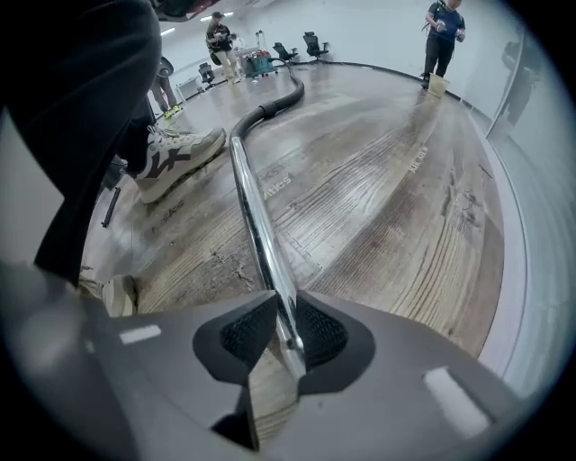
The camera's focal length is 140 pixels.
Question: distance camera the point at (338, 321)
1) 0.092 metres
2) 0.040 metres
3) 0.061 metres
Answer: 3)

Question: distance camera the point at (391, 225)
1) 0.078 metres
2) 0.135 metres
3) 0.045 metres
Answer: 2)

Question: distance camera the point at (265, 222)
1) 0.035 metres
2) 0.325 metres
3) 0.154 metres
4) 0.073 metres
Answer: 3)

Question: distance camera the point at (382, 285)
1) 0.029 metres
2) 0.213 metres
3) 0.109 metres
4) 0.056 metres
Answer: 3)

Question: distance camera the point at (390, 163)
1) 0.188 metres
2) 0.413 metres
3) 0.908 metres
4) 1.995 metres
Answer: 1)

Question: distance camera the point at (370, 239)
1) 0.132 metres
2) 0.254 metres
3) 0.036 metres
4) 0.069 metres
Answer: 1)

